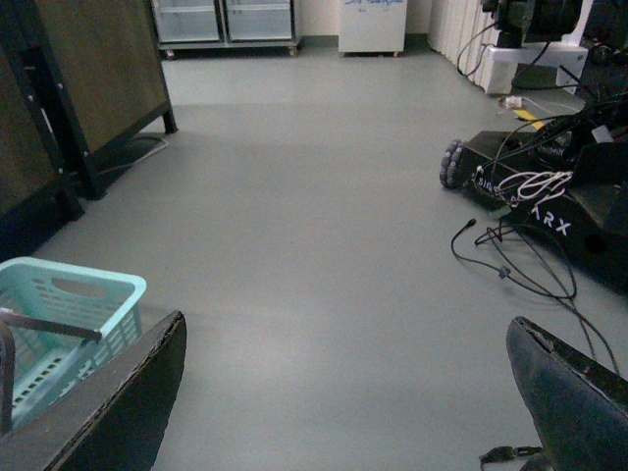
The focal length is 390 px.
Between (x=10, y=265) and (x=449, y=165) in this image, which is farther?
(x=449, y=165)

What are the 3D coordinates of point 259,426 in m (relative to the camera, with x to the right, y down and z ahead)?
(-0.086, 0.290, 0.605)

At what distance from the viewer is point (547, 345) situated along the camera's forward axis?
0.085 m

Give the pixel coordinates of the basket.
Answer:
(74, 295)

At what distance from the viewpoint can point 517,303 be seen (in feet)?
2.597

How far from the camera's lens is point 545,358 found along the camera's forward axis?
0.084 metres

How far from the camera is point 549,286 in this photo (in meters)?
0.829

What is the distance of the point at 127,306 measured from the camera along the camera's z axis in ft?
1.916

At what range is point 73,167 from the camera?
116.5cm

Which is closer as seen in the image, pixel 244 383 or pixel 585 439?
pixel 585 439

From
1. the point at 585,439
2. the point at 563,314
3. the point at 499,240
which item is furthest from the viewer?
the point at 499,240

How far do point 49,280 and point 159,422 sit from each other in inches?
28.20

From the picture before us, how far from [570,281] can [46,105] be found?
4.530 ft

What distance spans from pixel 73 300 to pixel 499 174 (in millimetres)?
988

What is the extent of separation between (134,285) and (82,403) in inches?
24.18

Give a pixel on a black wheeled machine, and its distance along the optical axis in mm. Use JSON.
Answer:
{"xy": [554, 187], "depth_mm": 864}

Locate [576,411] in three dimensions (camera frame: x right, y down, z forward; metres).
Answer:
(0.052, 0.034, 0.077)

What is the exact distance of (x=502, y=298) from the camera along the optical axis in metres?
0.804

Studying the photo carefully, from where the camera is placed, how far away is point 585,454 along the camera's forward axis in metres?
0.075
